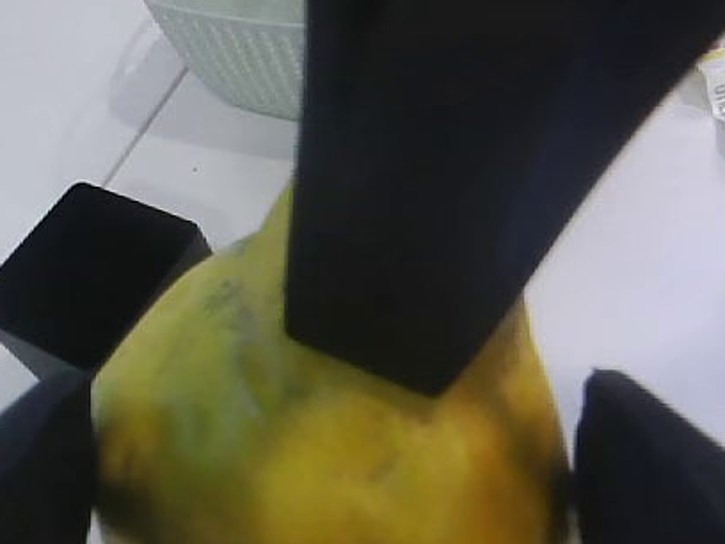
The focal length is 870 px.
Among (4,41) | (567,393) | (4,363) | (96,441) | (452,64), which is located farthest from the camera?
(4,41)

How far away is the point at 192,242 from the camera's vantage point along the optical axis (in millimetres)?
357

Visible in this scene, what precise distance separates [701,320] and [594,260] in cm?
5.5

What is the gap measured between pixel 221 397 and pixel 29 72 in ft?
1.850

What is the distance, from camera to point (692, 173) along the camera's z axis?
17.66 inches

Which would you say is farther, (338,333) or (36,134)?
(36,134)

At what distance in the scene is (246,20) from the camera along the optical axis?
0.439 metres

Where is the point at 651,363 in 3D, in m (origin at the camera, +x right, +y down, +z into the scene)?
(0.127, 0.040, 0.398)

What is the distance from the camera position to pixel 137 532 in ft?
0.370

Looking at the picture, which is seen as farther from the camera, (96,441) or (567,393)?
(567,393)

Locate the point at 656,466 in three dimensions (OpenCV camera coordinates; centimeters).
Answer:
(3.2, 2.1, 9.9)

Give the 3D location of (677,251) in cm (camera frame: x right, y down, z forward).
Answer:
(14.9, -1.0, 42.6)

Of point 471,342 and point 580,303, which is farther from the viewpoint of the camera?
point 580,303

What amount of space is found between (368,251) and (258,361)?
27mm

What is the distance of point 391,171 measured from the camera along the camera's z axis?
77mm

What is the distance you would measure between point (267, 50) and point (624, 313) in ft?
0.727

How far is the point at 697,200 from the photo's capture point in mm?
440

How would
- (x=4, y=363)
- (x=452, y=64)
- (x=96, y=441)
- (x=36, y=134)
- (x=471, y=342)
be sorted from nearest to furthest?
(x=452, y=64) < (x=471, y=342) < (x=96, y=441) < (x=4, y=363) < (x=36, y=134)

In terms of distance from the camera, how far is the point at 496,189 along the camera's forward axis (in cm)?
7.6

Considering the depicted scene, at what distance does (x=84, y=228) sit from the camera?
371 mm

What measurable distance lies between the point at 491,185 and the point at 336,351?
34 mm

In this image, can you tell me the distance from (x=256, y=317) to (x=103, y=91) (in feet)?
1.678

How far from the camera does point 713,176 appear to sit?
1.460 ft
